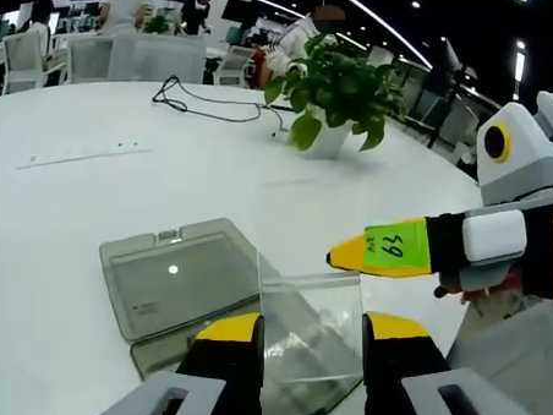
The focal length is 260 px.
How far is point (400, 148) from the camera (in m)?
1.198
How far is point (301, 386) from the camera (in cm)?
19.1
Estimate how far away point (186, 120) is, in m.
0.586
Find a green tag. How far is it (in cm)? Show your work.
Position in the image: (395, 245)
Edges: (395, 224), (396, 267)
Apparent size = √((396 - 395)² + (267 - 224)²) = 43 px
Actual size ≈ 1.9 cm
Distance = focal length · actual size / apparent size = 260 · 1.9 / 43 = 11.5 cm
